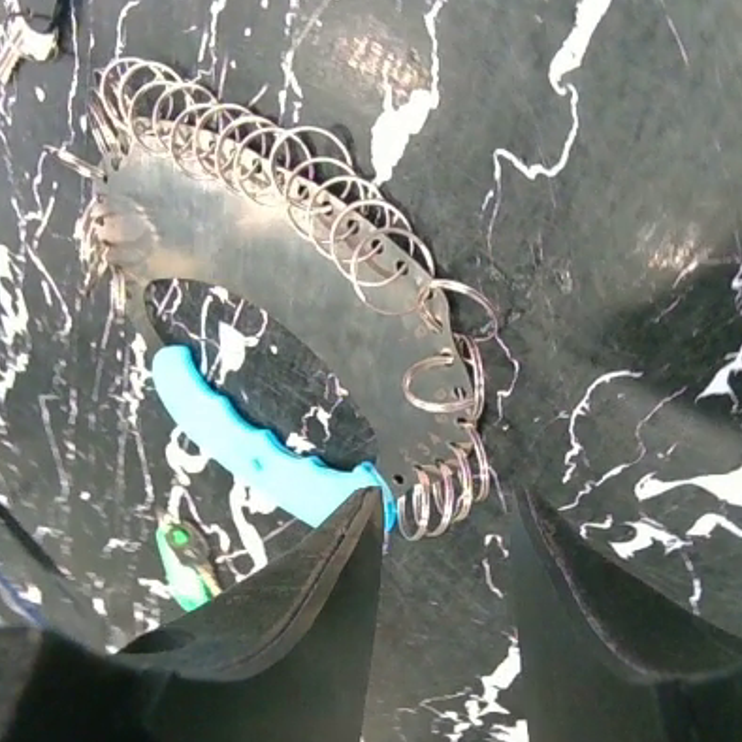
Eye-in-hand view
(1) Determine which is closer to the fingertips between the silver key near (27, 42) and the coil near (298, 168).
Solution: The coil.
